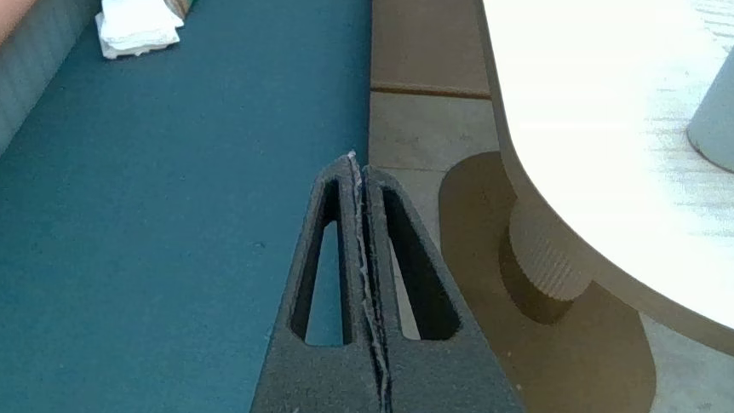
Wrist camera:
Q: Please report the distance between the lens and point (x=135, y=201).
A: 76.1 centimetres.
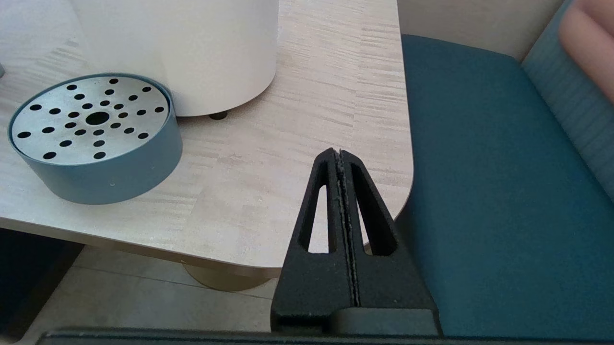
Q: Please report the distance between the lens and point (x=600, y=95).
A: 79.6 centimetres.
